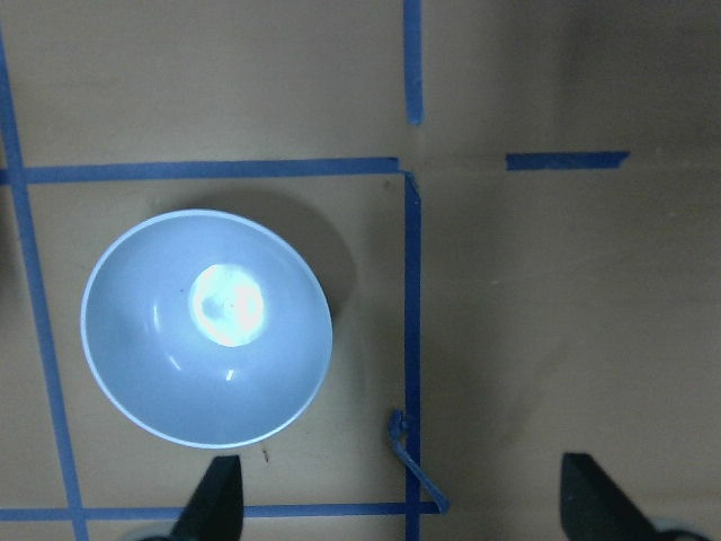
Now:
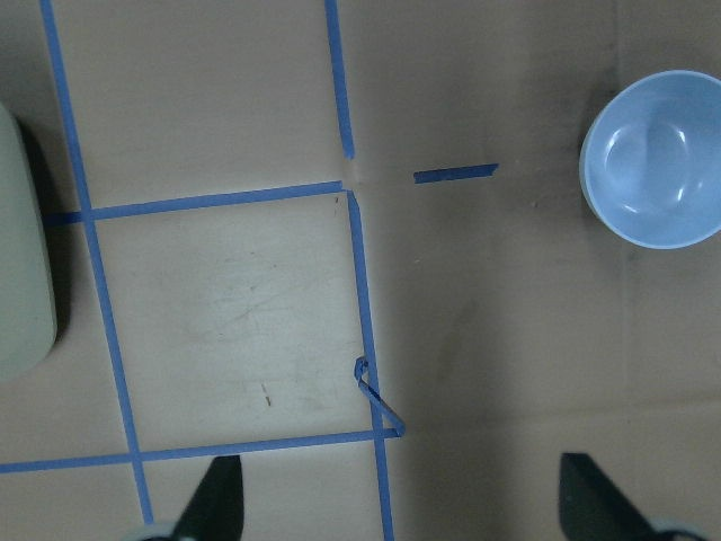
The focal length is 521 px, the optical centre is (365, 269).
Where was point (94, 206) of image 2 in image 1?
[27, 163]
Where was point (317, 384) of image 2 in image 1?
[335, 439]
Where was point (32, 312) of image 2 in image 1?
out of view
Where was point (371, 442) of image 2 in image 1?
[401, 517]
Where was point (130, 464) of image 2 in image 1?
[69, 522]
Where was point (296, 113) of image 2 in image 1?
[341, 48]
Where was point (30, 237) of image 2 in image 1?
out of view
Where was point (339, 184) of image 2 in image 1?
[395, 162]
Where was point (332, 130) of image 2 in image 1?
[393, 79]
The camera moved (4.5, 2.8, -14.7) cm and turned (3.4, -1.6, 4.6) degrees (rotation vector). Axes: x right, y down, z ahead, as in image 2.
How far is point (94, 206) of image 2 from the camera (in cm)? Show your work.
Same point in image 1: (27, 163)
Lens distortion: small
With the camera's turn undone = (27, 163) rotated by (-3.4, 1.6, -4.6) degrees = (44, 222)
Parallax in x = 44 - 94 = -50 px
Pixels from centre = 44 - 365 = -321 px
Depth = (focal length * move right - pixels from centre * move ahead) / parallax = (521 * 4.5 - (-321) * (-14.7)) / (-50) = (2344.5 - 4718.7) / (-50) = -2374.2 / (-50) = 47.5 cm
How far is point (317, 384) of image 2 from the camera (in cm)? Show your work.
Same point in image 1: (335, 439)
Lens distortion: small
With the camera's turn undone = (335, 439) rotated by (-3.4, 1.6, -4.6) degrees = (364, 475)
Parallax in y = 475 - 384 = 91 px
Pixels from centre = 475 - 269 = 206 px
Depth = (focal length * move down - pixels from centre * move ahead) / parallax = (521 * 2.8 - 206 * (-14.7)) / 91 = (1458.8 - (-3028.2)) / 91 = 4487 / 91 = 49.3 cm
